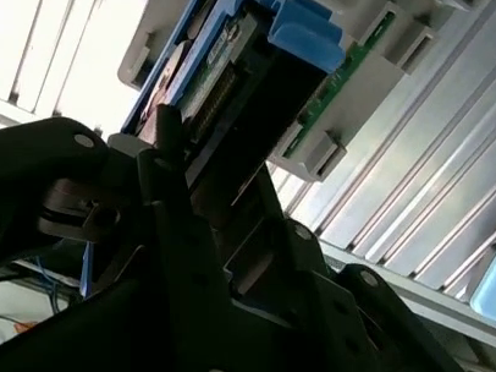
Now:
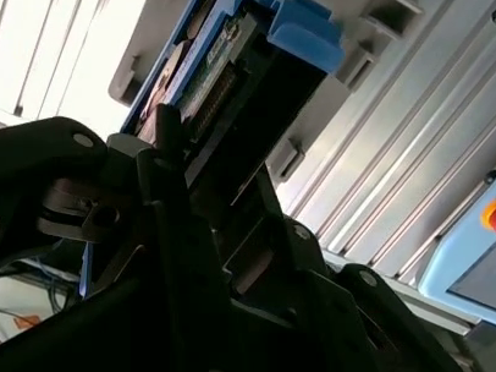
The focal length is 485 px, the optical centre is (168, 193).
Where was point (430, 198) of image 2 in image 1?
[486, 201]
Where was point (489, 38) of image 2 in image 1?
out of view
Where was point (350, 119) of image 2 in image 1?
[398, 108]
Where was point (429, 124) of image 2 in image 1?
[490, 114]
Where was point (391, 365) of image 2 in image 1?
on the gripper
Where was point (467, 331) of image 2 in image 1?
out of view
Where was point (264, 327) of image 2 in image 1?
on the gripper
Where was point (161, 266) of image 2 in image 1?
on the gripper
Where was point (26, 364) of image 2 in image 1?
on the gripper
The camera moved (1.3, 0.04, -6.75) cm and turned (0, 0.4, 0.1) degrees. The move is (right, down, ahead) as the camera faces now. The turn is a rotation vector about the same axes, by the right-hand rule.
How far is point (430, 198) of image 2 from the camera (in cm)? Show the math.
Match in image 1: (486, 201)
Lens distortion: small
With the camera's turn undone = (486, 201) rotated by (0, -0.4, -0.1) degrees = (481, 200)
Disparity in x = 481 - 430 = 51 px
Pixels from centre = 481 - 168 = 313 px
Depth = (focal length × move right - pixels from centre × move ahead) / disparity = (485 × 1.3 - 313 × (-6.75)) / 51 = (630.5 - (-2112.75)) / 51 = 2743.25 / 51 = 53.8 cm
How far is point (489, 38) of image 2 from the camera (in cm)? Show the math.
Match in image 1: out of view, so can't triangulate
Depth ≈ 44.0 cm
